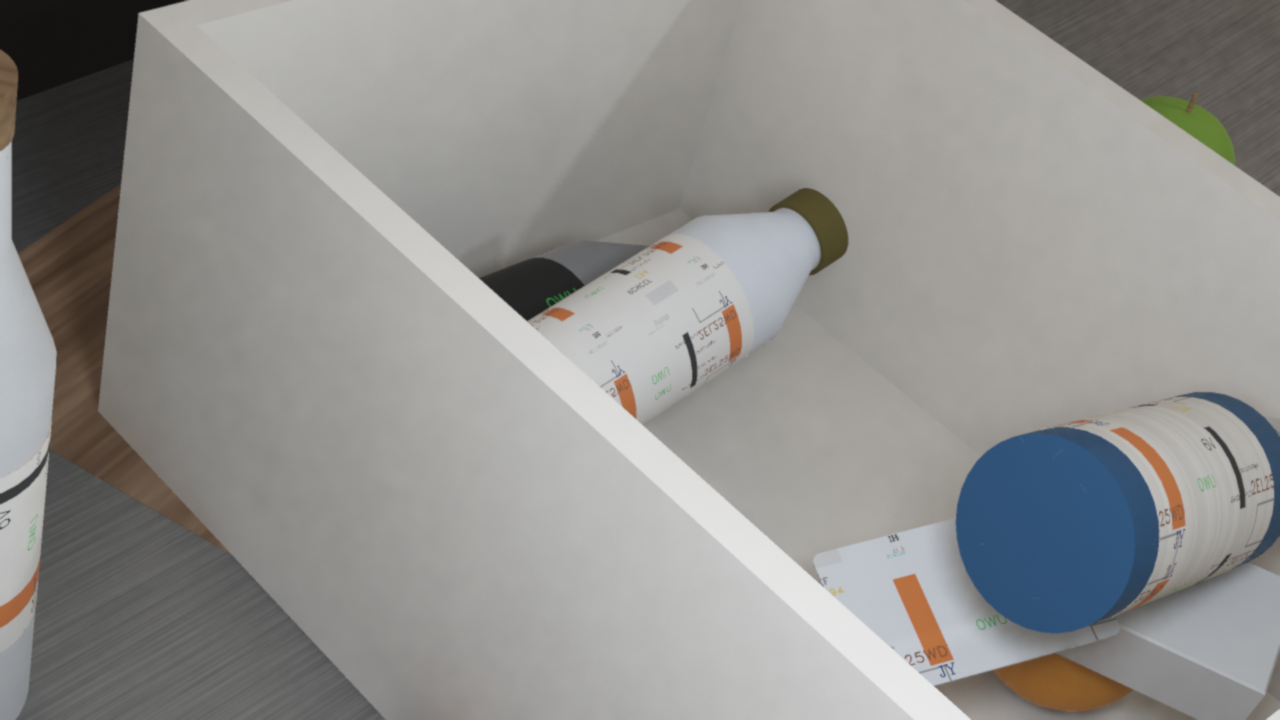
**Could you estimate how far the spot at pixel [473, 212] is from the camera? Report lengths in centimetres. Leave out the unit.**
86.7

**What's the camera's distance to the spot at pixel [1260, 333]? Report lengths in centimetres. Leave out the unit.**
78.0

**Tell me how far into the scene the bottle seen at [694, 301] sits, measured from the camera. Report lengths in centimetres. Leave out the unit.**
77.1

**How far from the camera would you say the spot at pixel [283, 90] is? Report lengths in centimetres. Leave out the unit.**
74.6

